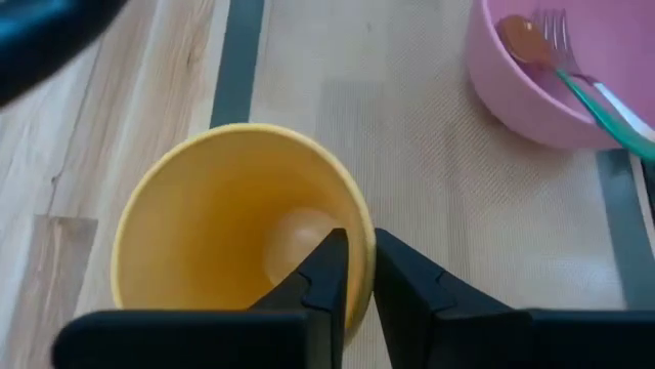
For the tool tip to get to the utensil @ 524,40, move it 12.5 cm to the right, 7.4 cm up and 15.4 cm forward.
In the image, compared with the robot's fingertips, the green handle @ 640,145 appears higher.
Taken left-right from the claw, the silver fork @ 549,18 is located 15.4 cm to the right.
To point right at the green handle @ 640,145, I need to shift 11.9 cm to the right and 2.5 cm up.
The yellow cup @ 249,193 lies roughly 5.4 cm from the fingertips.
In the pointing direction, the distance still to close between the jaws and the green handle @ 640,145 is 3.9 cm.
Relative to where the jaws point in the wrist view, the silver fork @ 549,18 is 9.0 cm up.
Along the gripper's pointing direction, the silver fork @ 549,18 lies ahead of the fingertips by 17.8 cm.
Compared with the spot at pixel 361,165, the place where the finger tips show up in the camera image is lower.
